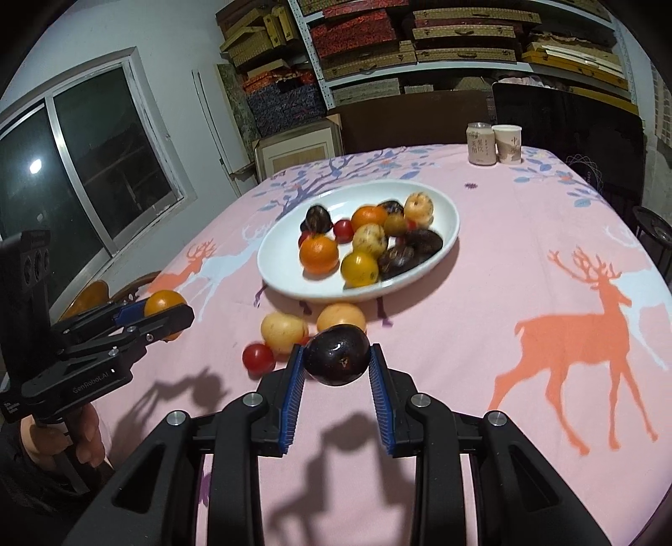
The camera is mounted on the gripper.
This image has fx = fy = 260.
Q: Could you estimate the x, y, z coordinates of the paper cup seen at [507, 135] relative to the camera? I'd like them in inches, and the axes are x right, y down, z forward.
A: 14.0, -12.5, 15.2
